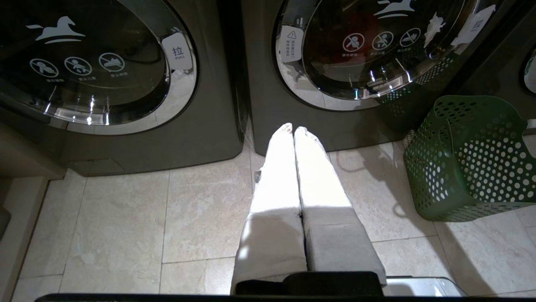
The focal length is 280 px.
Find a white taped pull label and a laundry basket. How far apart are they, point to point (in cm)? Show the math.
White taped pull label: at (291, 37), depth ≈ 64.0 cm
Laundry basket: at (470, 160), depth ≈ 103.8 cm
Gap in the image plane ≈ 78.5 cm
Depth gap = 103.8 − 64.0 = 39.8 cm
Distance = √(gap in the image plane² + depth gap²) = √(78.5² + 39.8²) = 88.0 cm
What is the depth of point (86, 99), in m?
0.738
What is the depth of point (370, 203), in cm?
104.5
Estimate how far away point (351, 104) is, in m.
0.860
